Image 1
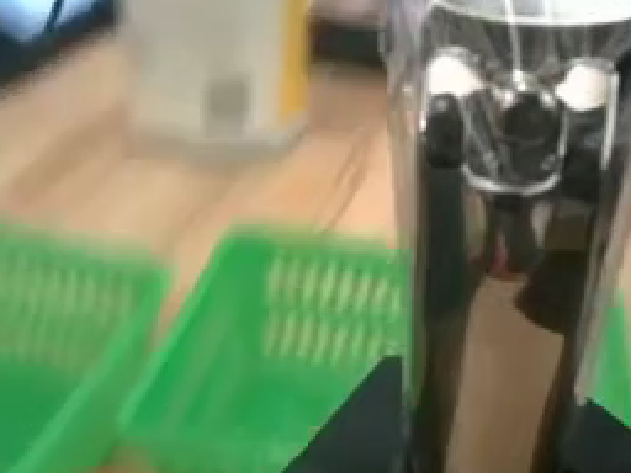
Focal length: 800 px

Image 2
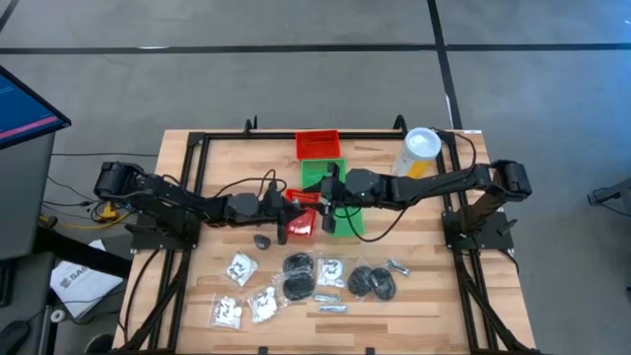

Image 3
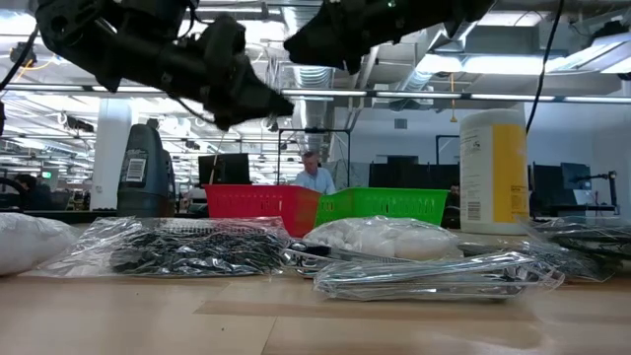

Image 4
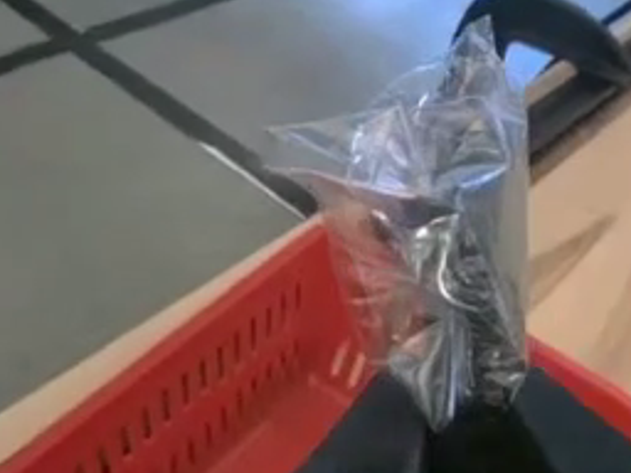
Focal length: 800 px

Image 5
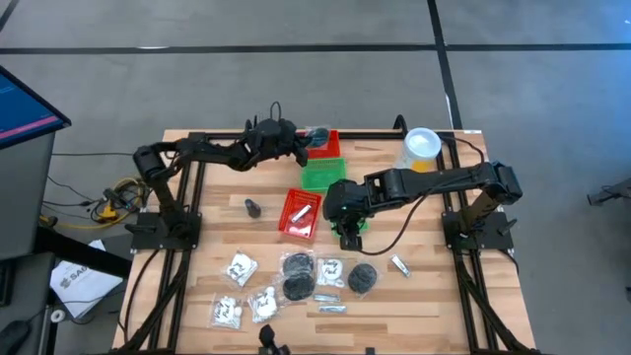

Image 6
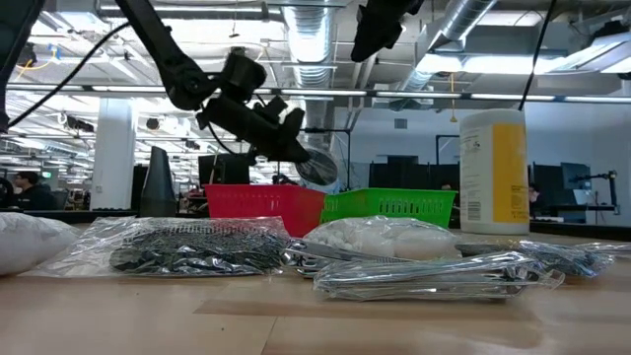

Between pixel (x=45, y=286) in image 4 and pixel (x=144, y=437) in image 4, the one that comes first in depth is pixel (x=144, y=437) in image 4.
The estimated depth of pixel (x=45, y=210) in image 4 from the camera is 157.0 centimeters.
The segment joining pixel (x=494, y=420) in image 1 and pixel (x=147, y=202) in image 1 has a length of 38.6 centimeters.
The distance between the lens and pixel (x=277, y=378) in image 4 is 25.5 centimeters.
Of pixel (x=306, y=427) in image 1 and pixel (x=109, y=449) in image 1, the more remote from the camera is pixel (x=306, y=427) in image 1.
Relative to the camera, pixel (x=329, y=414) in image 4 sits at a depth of 25.9 centimeters.
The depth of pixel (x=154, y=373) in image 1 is 24.8 centimeters.
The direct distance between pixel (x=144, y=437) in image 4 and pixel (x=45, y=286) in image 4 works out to 128.8 centimeters.
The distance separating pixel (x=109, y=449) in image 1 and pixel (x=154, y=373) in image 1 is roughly 2.7 centimeters.
